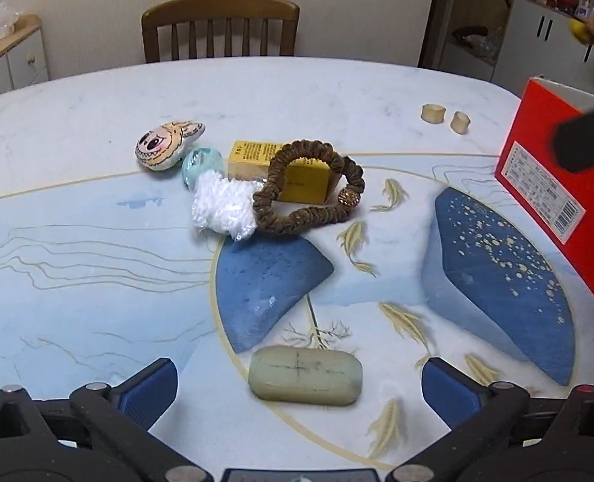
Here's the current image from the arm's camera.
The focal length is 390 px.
Prompt: What's the depth to pixel <199, 307>?
Response: The camera is 206 millimeters from pixel <199, 307>.

Prompt: What's the distance from my viewpoint to the soap bar at <306, 374>?
Response: I'd estimate 166 millimeters.

Prompt: Between pixel <411, 74> and pixel <3, 345>, which is nearer the lens?
Response: Pixel <3, 345> is closest.

